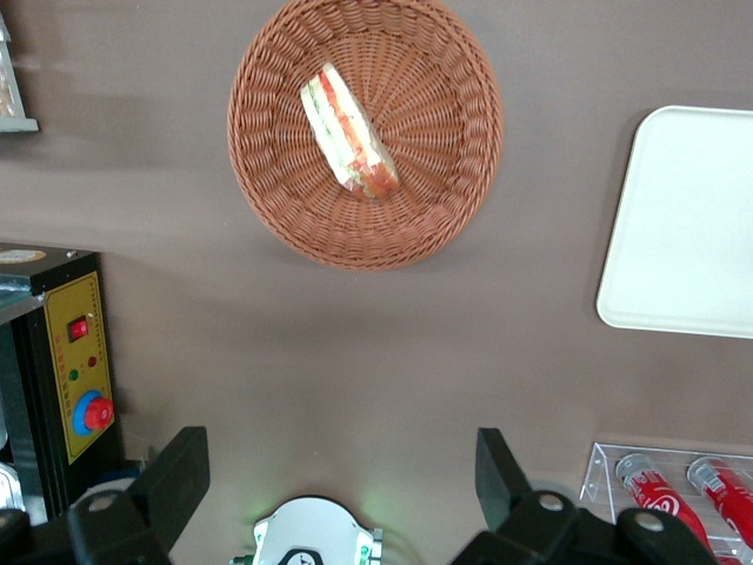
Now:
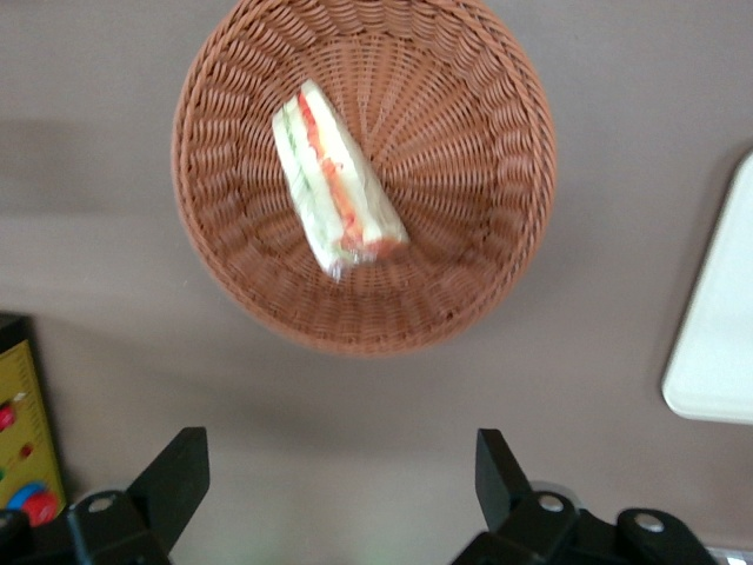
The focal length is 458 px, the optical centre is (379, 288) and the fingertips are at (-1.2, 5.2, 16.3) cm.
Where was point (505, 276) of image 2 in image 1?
[469, 206]
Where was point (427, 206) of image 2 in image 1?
[412, 158]
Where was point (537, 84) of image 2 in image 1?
[487, 63]
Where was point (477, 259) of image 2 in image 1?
[450, 198]
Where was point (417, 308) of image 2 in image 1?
[406, 237]
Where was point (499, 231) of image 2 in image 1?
[465, 175]
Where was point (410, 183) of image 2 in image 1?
[400, 140]
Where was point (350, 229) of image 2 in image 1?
[359, 157]
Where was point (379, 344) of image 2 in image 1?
[377, 261]
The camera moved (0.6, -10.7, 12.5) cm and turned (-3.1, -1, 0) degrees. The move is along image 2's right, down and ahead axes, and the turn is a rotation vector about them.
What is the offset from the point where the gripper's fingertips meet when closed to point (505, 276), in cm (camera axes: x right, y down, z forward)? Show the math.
Match in image 1: (469, 206)
Lens distortion: small
Without the rotation = (469, 206) rotated by (3.1, 1, 0) degrees = (478, 180)
Parallax in y = 180 - 276 = -96 px
Pixels from centre = 180 - 288 = -108 px
Depth = (focal length × move down - pixels from centre × move ahead) / parallax = (458 × (-10.7) - (-108) × 12.5) / (-96) = (-4900.6 - (-1350)) / (-96) = -3550.6 / (-96) = 37.0 cm
Right of the camera = (x - centre x) × depth / focal length = (505 - 379) × 37.0 / 458 = 10.2 cm
Down from the camera = (y - centre y) × depth / focal length = (276 - 288) × 37.0 / 458 = -1.0 cm
Offset = (right, down, depth) - fingertips = (10.2, -1.0, 37.0) - (-1.2, 5.2, 16.3) = (11.4, -6.2, 20.7) cm
Between the fingers? no
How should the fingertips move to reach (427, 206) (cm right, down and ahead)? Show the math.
Match in image 1: (412, 158)
Lens distortion: small
Without the rotation = (412, 158) rotated by (3.1, 1, 0) degrees = (421, 131)
Parallax in y = 131 - 206 = -75 px
Pixels from centre = 131 - 288 = -157 px
Depth = (focal length × move down - pixels from centre × move ahead) / parallax = (458 × (-10.7) - (-157) × 12.5) / (-75) = (-4900.6 - (-1962.5)) / (-75) = -2938.1 / (-75) = 39.2 cm
Right of the camera = (x - centre x) × depth / focal length = (427 - 379) × 39.2 / 458 = 4.1 cm
Down from the camera = (y - centre y) × depth / focal length = (206 - 288) × 39.2 / 458 = -7.0 cm
Offset = (right, down, depth) - fingertips = (4.1, -7.0, 39.2) - (-1.2, 5.2, 16.3) = (5.3, -12.2, 22.9) cm
Between the fingers? no
